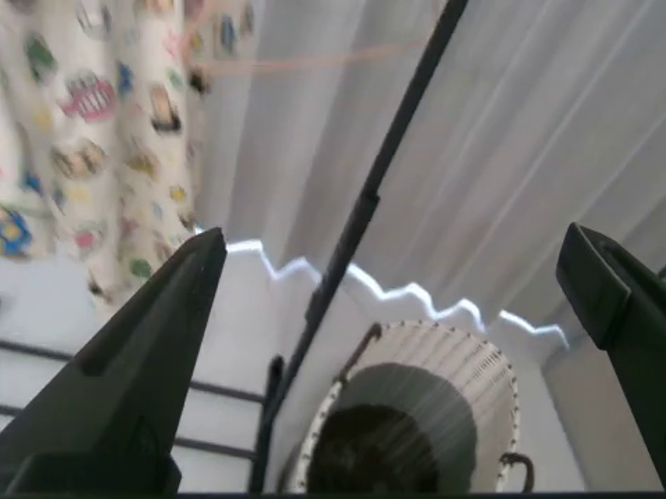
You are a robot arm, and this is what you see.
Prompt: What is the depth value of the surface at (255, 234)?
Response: That's 143.7 centimetres.

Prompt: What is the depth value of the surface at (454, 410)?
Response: That's 99.6 centimetres.

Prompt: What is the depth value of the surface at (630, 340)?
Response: That's 15.3 centimetres.

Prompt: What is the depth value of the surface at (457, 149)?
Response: That's 117.1 centimetres.

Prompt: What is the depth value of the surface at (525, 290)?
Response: That's 151.2 centimetres.

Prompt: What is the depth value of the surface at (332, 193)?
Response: That's 128.4 centimetres.

